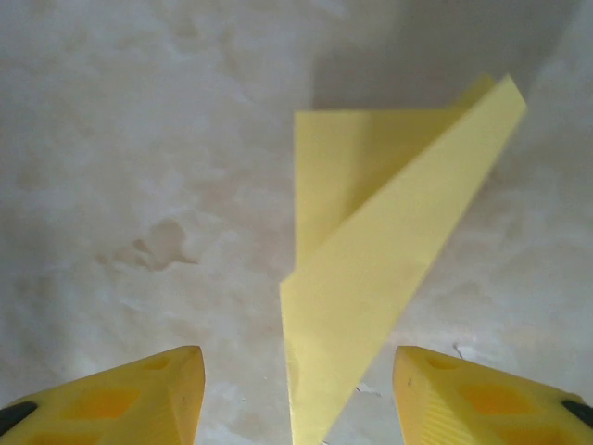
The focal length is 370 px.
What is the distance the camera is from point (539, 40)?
0.381ft

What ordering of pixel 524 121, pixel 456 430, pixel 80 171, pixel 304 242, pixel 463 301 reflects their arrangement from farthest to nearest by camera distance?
pixel 80 171, pixel 304 242, pixel 463 301, pixel 524 121, pixel 456 430

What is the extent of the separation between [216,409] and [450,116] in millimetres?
200

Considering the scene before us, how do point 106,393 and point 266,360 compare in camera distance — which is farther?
point 266,360

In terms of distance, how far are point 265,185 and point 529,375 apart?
134 millimetres

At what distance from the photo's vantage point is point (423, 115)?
0.134m

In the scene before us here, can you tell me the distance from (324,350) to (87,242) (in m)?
0.165

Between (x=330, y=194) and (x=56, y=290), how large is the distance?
21.4 cm

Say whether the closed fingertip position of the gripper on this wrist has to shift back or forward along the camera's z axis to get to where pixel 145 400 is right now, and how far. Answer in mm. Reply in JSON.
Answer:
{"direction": "back", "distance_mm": 28}

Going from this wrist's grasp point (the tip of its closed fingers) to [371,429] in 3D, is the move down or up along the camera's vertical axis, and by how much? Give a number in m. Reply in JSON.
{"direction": "down", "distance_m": 0.064}

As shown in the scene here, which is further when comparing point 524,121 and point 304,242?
point 304,242

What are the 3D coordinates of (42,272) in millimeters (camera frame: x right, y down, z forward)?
(-179, 32, 253)

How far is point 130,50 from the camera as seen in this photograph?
17.9cm

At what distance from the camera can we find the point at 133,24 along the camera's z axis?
0.175 m

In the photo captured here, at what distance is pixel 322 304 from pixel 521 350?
0.079 m

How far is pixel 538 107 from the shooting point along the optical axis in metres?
0.120

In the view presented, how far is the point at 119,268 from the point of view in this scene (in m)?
0.220

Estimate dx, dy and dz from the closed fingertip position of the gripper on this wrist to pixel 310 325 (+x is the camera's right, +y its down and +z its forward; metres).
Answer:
(0.005, 0.005, 0.056)

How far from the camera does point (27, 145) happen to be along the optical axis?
22.7cm

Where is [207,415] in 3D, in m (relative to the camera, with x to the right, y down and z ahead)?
(-0.055, 0.116, 0.221)

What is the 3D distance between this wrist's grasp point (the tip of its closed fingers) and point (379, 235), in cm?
5.8

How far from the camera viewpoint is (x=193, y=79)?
16.9cm

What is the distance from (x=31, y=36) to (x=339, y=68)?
18.2 cm

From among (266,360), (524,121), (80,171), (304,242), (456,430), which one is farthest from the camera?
(80,171)

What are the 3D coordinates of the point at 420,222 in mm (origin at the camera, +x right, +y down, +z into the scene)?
(44, -2, 129)

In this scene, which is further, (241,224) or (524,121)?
(241,224)

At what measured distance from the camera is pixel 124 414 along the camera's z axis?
0.199 feet
